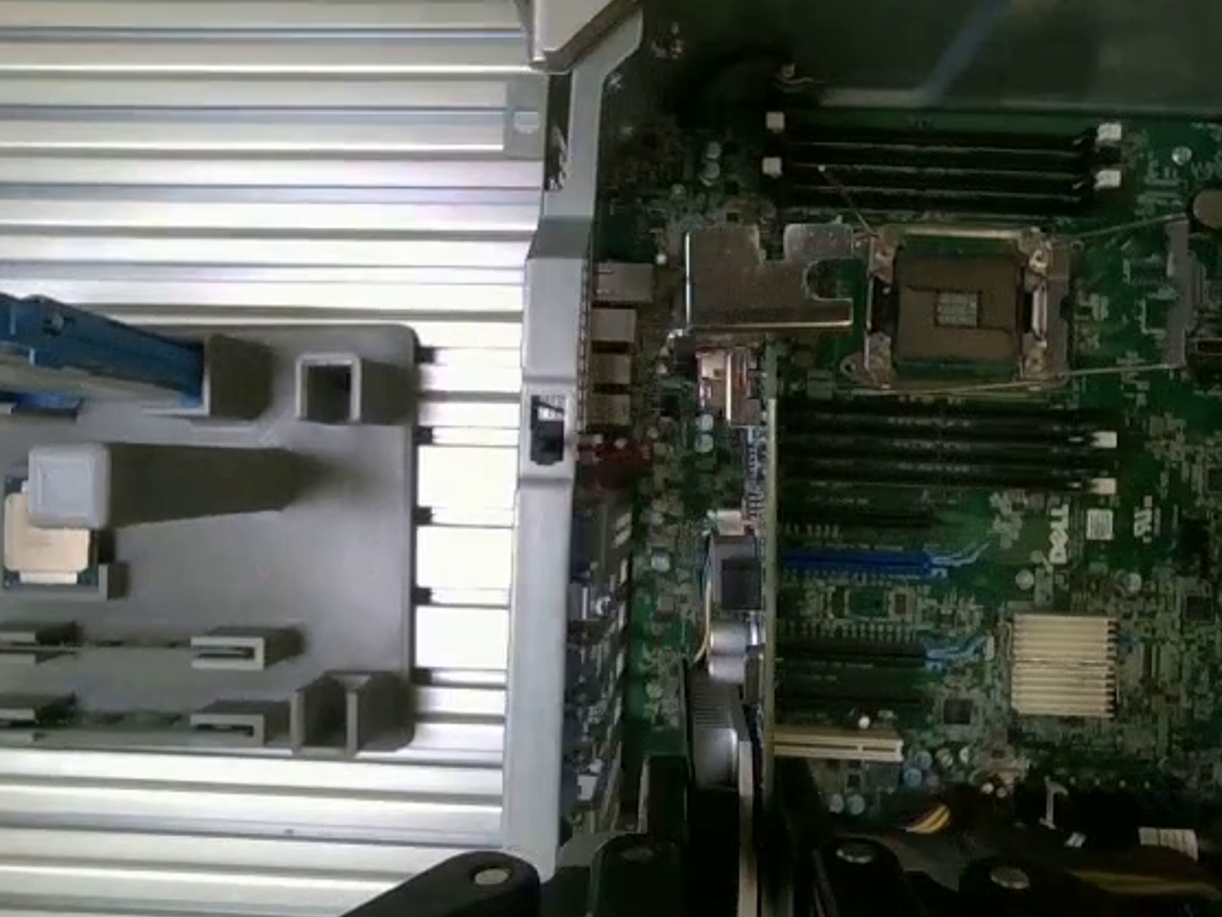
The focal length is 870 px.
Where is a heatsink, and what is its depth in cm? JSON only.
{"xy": [1062, 652], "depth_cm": 38.2}
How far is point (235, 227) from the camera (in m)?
0.432
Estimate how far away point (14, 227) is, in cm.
43.9
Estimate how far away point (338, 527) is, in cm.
42.0
